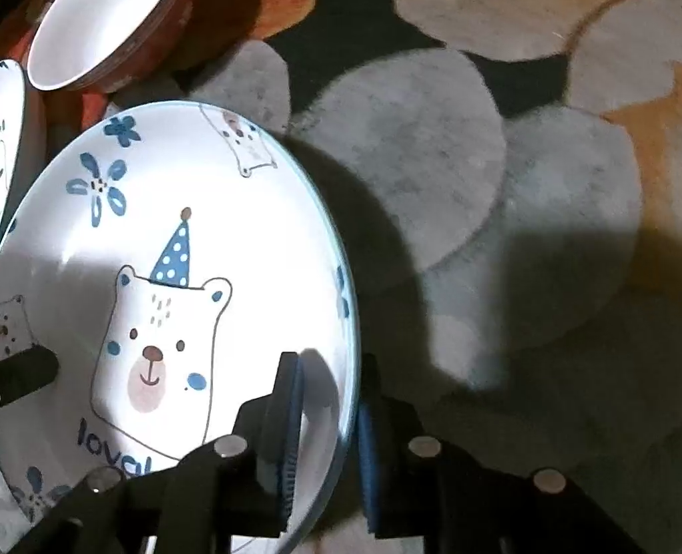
**Question:** How far from the camera would you say the flowered cloth located at <528, 178> is (inches)? Just the number.
**Answer:** 5.2

**Question:** Give the depth of the spot at pixel <382, 532> relative to the camera. In inches, please. Just the number.
**Answer:** 2.7

**Question:** Along the viewing direction, how far away is the spot at pixel <60, 479> (inches)? Just the number.
**Answer:** 5.4

**Question:** Give the depth of the spot at pixel <448, 14> relative to the camera. In inches, please. Just the number.
**Answer:** 5.8

**Question:** what is distance of the spot at pixel <325, 352> to the camera
In inches, please. Just the number.
**Answer:** 4.7

